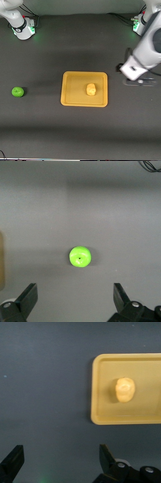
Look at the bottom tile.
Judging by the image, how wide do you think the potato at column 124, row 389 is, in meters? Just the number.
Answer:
0.069
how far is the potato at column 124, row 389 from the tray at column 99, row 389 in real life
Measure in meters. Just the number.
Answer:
0.090
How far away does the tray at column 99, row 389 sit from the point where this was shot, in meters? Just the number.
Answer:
0.496
